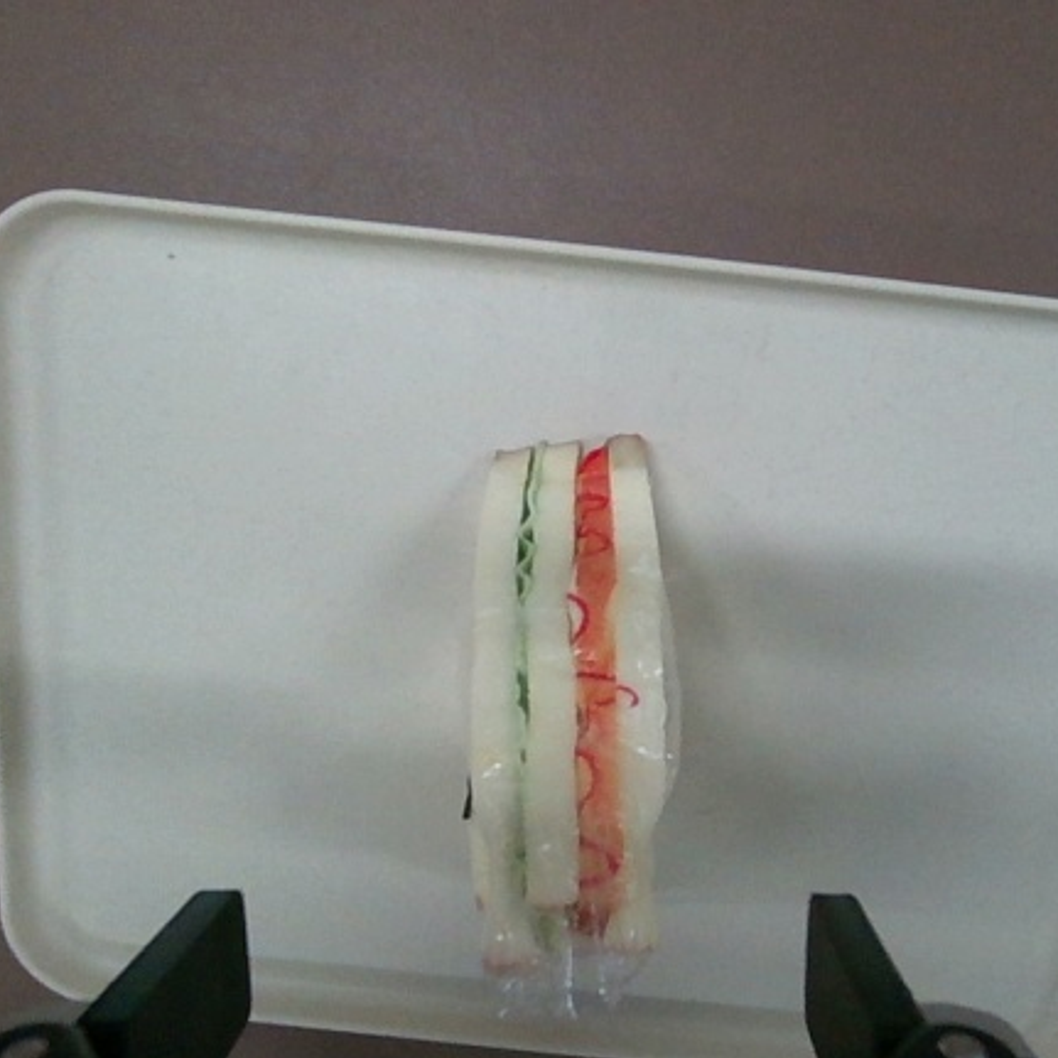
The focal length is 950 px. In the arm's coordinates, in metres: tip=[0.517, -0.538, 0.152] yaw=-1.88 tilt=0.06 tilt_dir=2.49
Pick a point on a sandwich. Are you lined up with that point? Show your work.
Sandwich: pixel (570, 713)
Going straight down, the gripper lands at: (559, 754)
Error right in the picture ≈ 0.002 m
Error up in the picture ≈ 0.008 m
Picture right, in the arm's axes = (cos(yaw), sin(yaw)) = (cos(-1.88), sin(-1.88)) = (-0.304, -0.953)
Picture up, in the arm's axes = (-sin(yaw), cos(yaw)) = (0.953, -0.304)
Move = error right × picture right + error up × picture up = 0.002 × (-0.304, -0.953) + 0.008 × (0.953, -0.304) = (0.007, -0.004) m
Target = tip + move = (0.517, -0.538) + (0.007, -0.004) = (0.524, -0.542) m
Length of the move = √(0.007² + (-0.004)²) = 0.008 m
Lined up (within 0.02 m)? 0.008 < 0.02, so yes
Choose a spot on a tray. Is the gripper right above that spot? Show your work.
Tray: pixel (182, 492)
Going straight down, the gripper lands at: (559, 754)
Error right in the picture ≈ -0.122 m
Error up in the picture ≈ 0.058 m
Picture right, in the arm's axes = (cos(yaw), sin(yaw)) = (cos(-1.88), sin(-1.88)) = (-0.304, -0.953)
Picture up, in the arm's axes = (-sin(yaw), cos(yaw)) = (0.953, -0.304)
Move = error right × picture right + error up × picture up = -0.122 × (-0.304, -0.953) + 0.058 × (0.953, -0.304) = (0.092, 0.099) m
Target = tip + move = (0.517, -0.538) + (0.092, 0.099) = (0.609, -0.439) m
Length of the move = √(0.092² + 0.099²) = 0.135 m
Lined up (within 0.02 m)? 0.135 ≥ 0.02, so no
